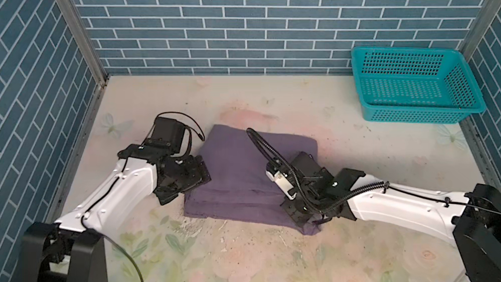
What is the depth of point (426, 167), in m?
1.02
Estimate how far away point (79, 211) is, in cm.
48.6
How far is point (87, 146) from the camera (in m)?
1.06
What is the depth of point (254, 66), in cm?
124.8
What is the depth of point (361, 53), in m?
1.17
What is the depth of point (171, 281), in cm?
82.8
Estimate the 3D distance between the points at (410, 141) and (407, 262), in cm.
35.9
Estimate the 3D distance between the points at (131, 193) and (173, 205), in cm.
41.0
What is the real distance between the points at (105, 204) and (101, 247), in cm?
7.3
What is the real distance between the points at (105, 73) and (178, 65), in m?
0.26
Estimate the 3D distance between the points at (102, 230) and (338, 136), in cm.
75.7
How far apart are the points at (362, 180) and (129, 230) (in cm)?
58.9
